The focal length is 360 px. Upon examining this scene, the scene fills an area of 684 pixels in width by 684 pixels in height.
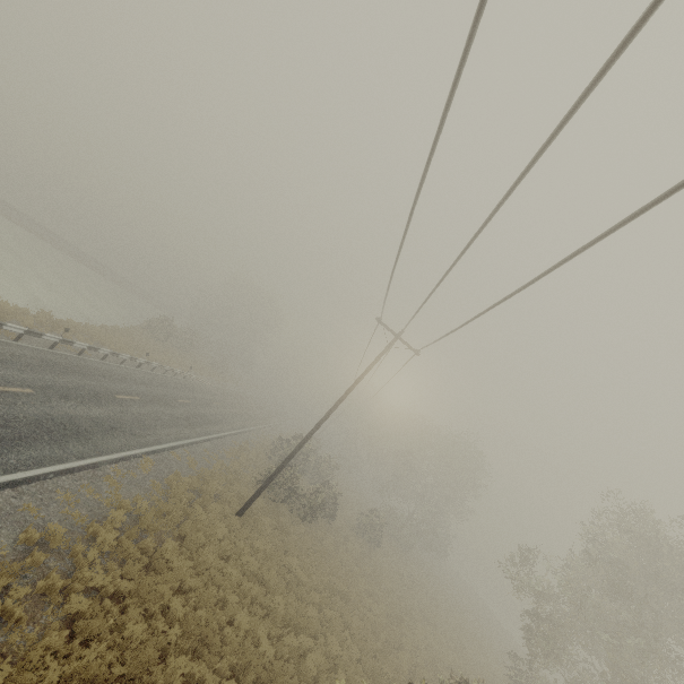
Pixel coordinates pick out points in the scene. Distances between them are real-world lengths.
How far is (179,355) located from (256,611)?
1344 inches

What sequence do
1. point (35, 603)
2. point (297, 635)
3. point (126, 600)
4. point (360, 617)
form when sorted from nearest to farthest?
point (35, 603)
point (126, 600)
point (297, 635)
point (360, 617)

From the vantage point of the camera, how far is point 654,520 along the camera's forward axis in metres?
18.8

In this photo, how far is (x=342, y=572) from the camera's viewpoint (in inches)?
804

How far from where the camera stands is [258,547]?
16037mm

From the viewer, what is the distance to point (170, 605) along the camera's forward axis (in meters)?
9.36

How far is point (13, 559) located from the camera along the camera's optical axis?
306 inches

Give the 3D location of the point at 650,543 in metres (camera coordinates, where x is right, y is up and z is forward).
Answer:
(15.18, -9.94, 17.38)

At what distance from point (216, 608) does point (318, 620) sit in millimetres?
5169

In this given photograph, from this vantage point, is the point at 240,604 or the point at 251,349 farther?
the point at 251,349

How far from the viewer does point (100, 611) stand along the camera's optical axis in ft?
25.4

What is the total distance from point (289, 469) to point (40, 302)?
20.6 meters

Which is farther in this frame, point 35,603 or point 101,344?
point 101,344

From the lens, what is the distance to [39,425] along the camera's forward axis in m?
12.0

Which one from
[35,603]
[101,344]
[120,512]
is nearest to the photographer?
[35,603]

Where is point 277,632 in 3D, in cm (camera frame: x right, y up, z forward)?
(-213, -964, 1177)

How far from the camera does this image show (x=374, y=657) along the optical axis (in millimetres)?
15566

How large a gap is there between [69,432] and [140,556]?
5.49 metres

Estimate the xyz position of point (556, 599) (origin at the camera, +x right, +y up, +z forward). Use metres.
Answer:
(11.99, -14.43, 19.72)

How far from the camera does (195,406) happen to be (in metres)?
27.7

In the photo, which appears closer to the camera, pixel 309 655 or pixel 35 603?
pixel 35 603
